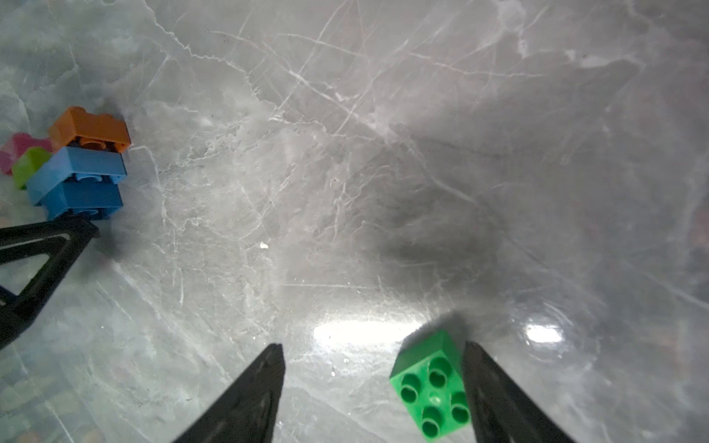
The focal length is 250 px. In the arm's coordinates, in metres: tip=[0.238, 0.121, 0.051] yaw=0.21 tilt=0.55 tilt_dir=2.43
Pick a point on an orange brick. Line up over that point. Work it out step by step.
Orange brick: at (89, 128)
Where the gripper would land: (395, 311)
Error right in the image ≈ -0.227 m
Error up in the image ≈ 0.107 m
Image right, in the arm's axes = (cos(yaw), sin(yaw)) = (cos(0.21), sin(0.21)) = (0.978, 0.208)
Image up, in the arm's axes = (-sin(yaw), cos(yaw)) = (-0.208, 0.978)
Move = error right × image right + error up × image up = -0.227 × (0.978, 0.208) + 0.107 × (-0.208, 0.978) = (-0.244, 0.057) m
Goal = tip + move = (0.238, 0.121) + (-0.244, 0.057) = (-0.006, 0.178) m
Length of the move = √((-0.244)² + 0.057²) = 0.251 m
Lined up already (within 0.02 m)? 0.251 ≥ 0.02, so no
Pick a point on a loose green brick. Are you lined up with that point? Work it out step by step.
Loose green brick: at (431, 383)
Where the gripper would land: (395, 311)
Error right in the image ≈ 0.022 m
Error up in the image ≈ -0.019 m
Image right, in the arm's axes = (cos(yaw), sin(yaw)) = (cos(0.21), sin(0.21)) = (0.978, 0.208)
Image up, in the arm's axes = (-sin(yaw), cos(yaw)) = (-0.208, 0.978)
Move = error right × image right + error up × image up = 0.022 × (0.978, 0.208) + (-0.019) × (-0.208, 0.978) = (0.025, -0.014) m
Goal = tip + move = (0.238, 0.121) + (0.025, -0.014) = (0.263, 0.107) m
Length of the move = √(0.025² + (-0.014)²) = 0.029 m
Lined up (within 0.02 m)? 0.029 ≥ 0.02, so no
